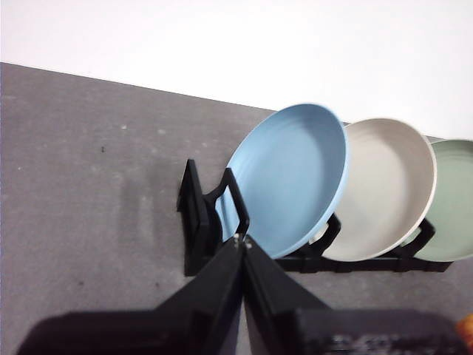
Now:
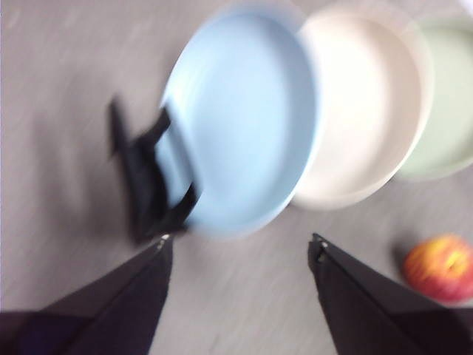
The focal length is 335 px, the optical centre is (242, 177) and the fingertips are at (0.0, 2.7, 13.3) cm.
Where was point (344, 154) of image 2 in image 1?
[369, 225]
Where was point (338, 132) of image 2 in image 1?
[363, 206]
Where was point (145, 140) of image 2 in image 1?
[208, 196]
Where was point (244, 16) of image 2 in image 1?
[294, 112]
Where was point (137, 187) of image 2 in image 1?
[202, 219]
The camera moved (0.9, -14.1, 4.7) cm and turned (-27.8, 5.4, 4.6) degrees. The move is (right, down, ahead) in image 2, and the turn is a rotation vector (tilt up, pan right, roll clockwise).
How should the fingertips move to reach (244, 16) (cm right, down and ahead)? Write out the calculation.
Same point in image 1: (294, 112)
Lens distortion: small
Without the rotation = (294, 112) rotated by (27.8, -5.4, -4.6) degrees = (256, -94)
Disparity in y = -94 - 16 = -110 px
Pixels from centre = -94 - 177 = -271 px
Depth = (focal length * move down - pixels from centre * move ahead) / disparity = (335 * (-14.1) - (-271) * 4.7) / (-110) = (-4723.5 - (-1273.7)) / (-110) = -3449.8 / (-110) = 31.4 cm
Right of the camera = (x - centre x) * depth / focal length = (244 - 242) * 31.4 / 335 = 0.2 cm
Down from the camera = (y - centre y) * depth / focal length = (16 - 177) * 31.4 / 335 = -15.1 cm
From the fingertips = (right, down, depth) - fingertips = (0.2, -15.1, 31.4) - (0.0, 2.7, 13.3) = (0.2, -17.8, 18.1) cm
Would closing now pinch that exact spot? no
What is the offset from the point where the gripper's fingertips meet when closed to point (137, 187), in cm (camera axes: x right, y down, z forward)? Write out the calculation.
Same point in image 1: (202, 219)
Lens distortion: small
Without the rotation = (202, 219) rotated by (27.8, -5.4, -4.6) degrees = (162, 55)
Disparity in y = 55 - 187 = -132 px
Pixels from centre = 55 - 177 = -122 px
Depth = (focal length * move down - pixels from centre * move ahead) / disparity = (335 * (-14.1) - (-122) * 4.7) / (-132) = (-4723.5 - (-573.4)) / (-132) = -4150.1 / (-132) = 31.4 cm
Right of the camera = (x - centre x) * depth / focal length = (137 - 242) * 31.4 / 335 = -9.8 cm
Down from the camera = (y - centre y) * depth / focal length = (187 - 177) * 31.4 / 335 = 0.9 cm
From the fingertips = (right, down, depth) - fingertips = (-9.8, 0.9, 31.4) - (0.0, 2.7, 13.3) = (-9.8, -1.8, 18.1) cm
Would closing now pinch that exact spot? no
